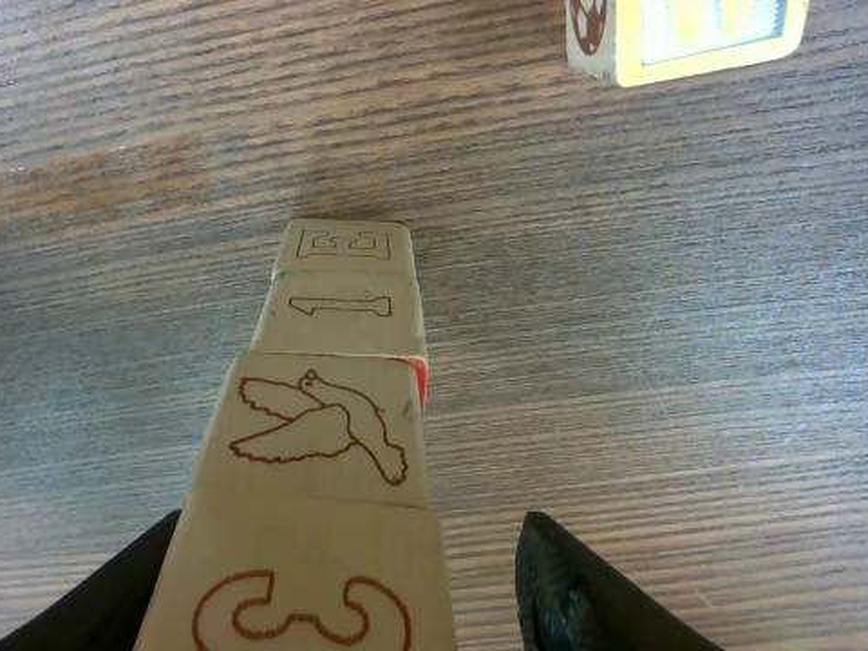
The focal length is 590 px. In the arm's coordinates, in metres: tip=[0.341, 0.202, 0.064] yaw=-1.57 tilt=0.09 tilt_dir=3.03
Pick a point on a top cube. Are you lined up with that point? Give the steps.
Top cube: at (313, 606)
Where the gripper would land: (363, 313)
Gap right in the image ≈ -0.003 m
Gap up in the image ≈ 0.024 m, ignoring height (the point only appears below the landing spot because of the viewpoint)
Image right, in the arm's axes = (cos(yaw), sin(yaw)) = (cos(-1.57), sin(-1.57)) = (0.001, -1.000)
Image up, in the arm's axes = (-sin(yaw), cos(yaw)) = (1.000, 0.001)
Move = gap right * image right + gap up * image up = -0.003 * (0.001, -1.000) + 0.024 * (1.000, 0.001) = (0.024, 0.003) m
Goal = tip + move = (0.341, 0.202) + (0.024, 0.003) = (0.365, 0.205) m
Distance to move = sqrt(0.024^2 + 0.003^2) = 0.024 m
Lined up (within 0.02 m)? 0.024 >= 0.02, so no
